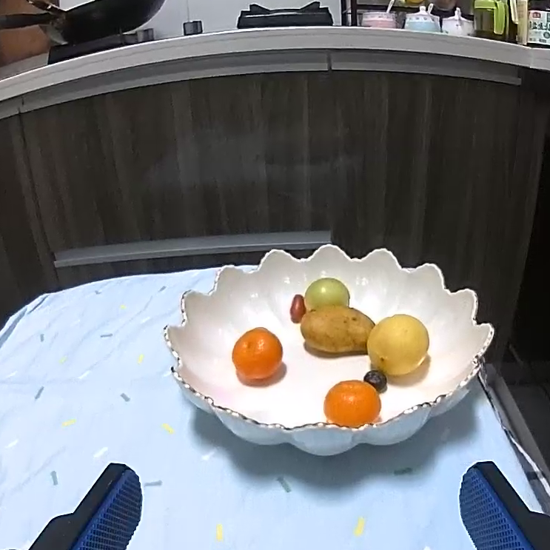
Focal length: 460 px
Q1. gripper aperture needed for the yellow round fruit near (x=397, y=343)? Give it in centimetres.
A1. 6

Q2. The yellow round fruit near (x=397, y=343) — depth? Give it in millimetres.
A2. 390

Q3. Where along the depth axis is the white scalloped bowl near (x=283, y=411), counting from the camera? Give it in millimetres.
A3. 388

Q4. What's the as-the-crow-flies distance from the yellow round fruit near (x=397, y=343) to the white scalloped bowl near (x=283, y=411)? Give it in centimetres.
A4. 11

